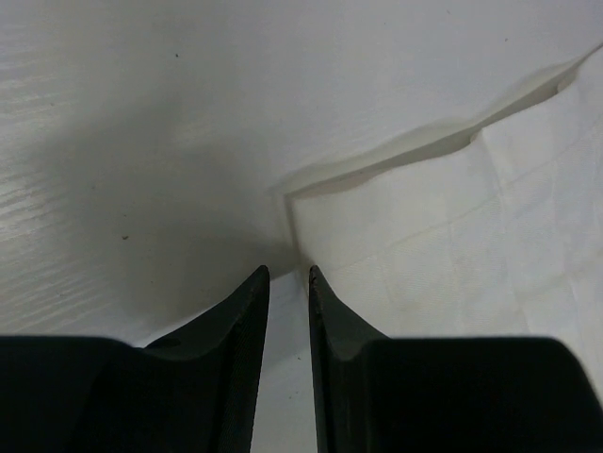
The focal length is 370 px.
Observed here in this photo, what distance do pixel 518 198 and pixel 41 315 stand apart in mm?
229

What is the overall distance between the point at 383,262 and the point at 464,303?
0.075m

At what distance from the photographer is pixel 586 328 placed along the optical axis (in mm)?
282

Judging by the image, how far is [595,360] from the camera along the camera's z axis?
0.955 ft

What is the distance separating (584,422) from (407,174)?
0.148 metres

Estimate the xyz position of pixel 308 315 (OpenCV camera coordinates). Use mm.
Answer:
(3, 39, 168)

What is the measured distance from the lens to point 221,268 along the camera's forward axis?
145 mm

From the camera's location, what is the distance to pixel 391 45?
0.149 meters

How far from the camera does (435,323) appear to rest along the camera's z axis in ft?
0.692

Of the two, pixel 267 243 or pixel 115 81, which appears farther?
pixel 267 243

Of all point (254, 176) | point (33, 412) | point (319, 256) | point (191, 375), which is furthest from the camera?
point (319, 256)

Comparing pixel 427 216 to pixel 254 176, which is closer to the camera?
pixel 254 176

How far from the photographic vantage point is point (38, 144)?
11.1cm

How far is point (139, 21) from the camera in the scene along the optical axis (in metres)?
0.113

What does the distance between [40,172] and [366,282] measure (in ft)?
0.445

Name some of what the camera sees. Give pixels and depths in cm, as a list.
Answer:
- garment (452, 255): 19.9 cm

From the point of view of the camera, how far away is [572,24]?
0.611 ft

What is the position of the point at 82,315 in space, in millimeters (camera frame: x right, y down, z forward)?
(-77, 30, 129)
